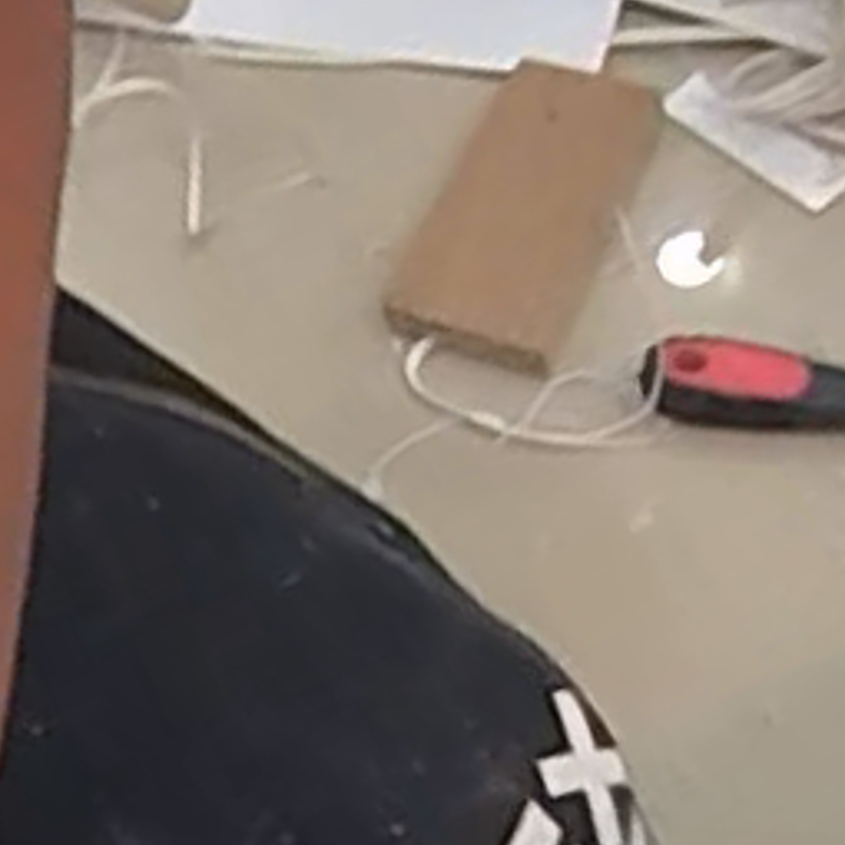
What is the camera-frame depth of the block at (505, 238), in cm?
77.8
